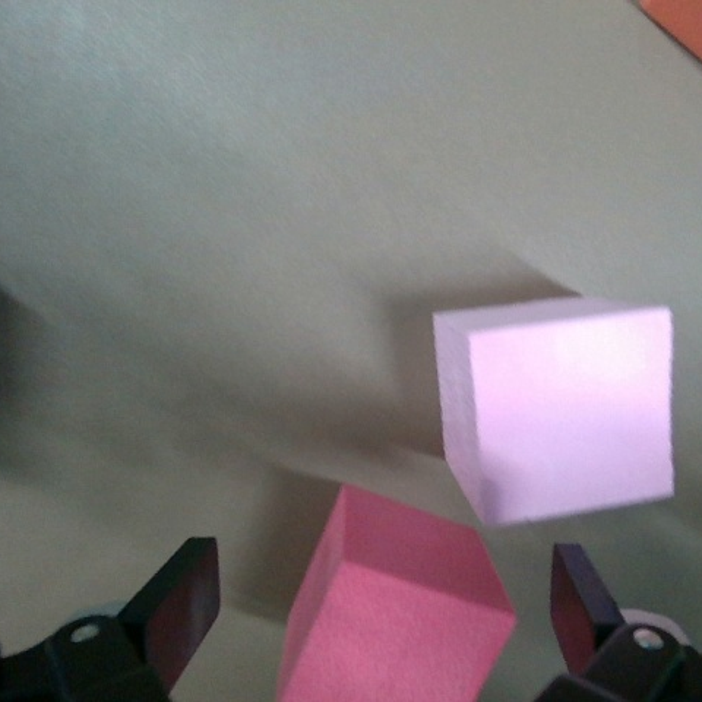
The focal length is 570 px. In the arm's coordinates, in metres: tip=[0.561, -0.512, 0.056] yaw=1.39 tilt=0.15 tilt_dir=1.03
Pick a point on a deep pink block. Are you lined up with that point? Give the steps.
Deep pink block: at (395, 607)
Going straight down, the gripper lands at: (383, 554)
Offset right in the image ≈ 0.002 m
Offset up in the image ≈ -0.013 m
Image right, in the arm's axes = (cos(yaw), sin(yaw)) = (cos(1.39), sin(1.39)) = (0.180, 0.984)
Image up, in the arm's axes = (-sin(yaw), cos(yaw)) = (-0.984, 0.180)
Move = offset right * image right + offset up * image up = 0.002 * (0.180, 0.984) + (-0.013) * (-0.984, 0.180) = (0.013, 0.000) m
New position = tip + move = (0.561, -0.512) + (0.013, 0.000) = (0.574, -0.512) m
Distance to move = sqrt(0.013^2 + 0.000^2) = 0.013 m
Lined up (within 0.02 m)? 0.013 < 0.02, so yes
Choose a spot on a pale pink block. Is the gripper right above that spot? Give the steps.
Pale pink block: at (556, 410)
Going straight down, the gripper lands at: (383, 554)
Offset right in the image ≈ 0.051 m
Offset up in the image ≈ 0.046 m
Image right, in the arm's axes = (cos(yaw), sin(yaw)) = (cos(1.39), sin(1.39)) = (0.180, 0.984)
Image up, in the arm's axes = (-sin(yaw), cos(yaw)) = (-0.984, 0.180)
Move = offset right * image right + offset up * image up = 0.051 * (0.180, 0.984) + 0.046 * (-0.984, 0.180) = (-0.036, 0.058) m
New position = tip + move = (0.561, -0.512) + (-0.036, 0.058) = (0.525, -0.454) m
Distance to move = sqrt((-0.036)^2 + 0.058^2) = 0.068 m
Lined up (within 0.02 m)? 0.068 >= 0.02, so no
